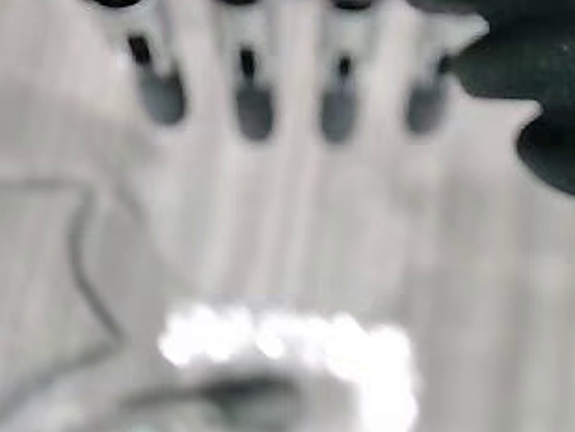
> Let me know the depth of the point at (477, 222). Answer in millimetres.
616 millimetres
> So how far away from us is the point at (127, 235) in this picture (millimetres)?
564 millimetres
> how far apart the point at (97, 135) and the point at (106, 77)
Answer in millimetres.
63 millimetres
